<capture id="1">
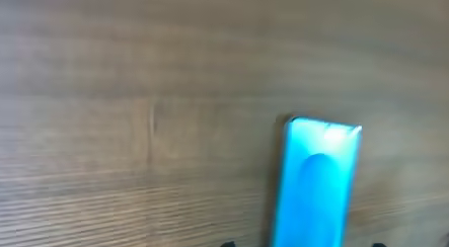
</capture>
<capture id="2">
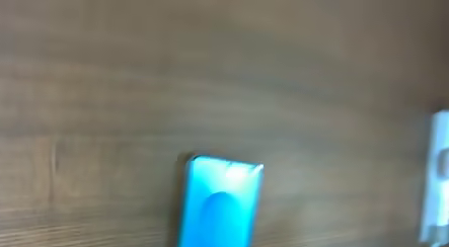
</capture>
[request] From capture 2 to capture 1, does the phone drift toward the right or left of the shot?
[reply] Right
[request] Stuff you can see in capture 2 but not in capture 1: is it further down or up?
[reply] Up
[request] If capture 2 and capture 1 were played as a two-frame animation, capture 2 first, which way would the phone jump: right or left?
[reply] Right
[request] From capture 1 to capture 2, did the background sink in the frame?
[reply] Yes
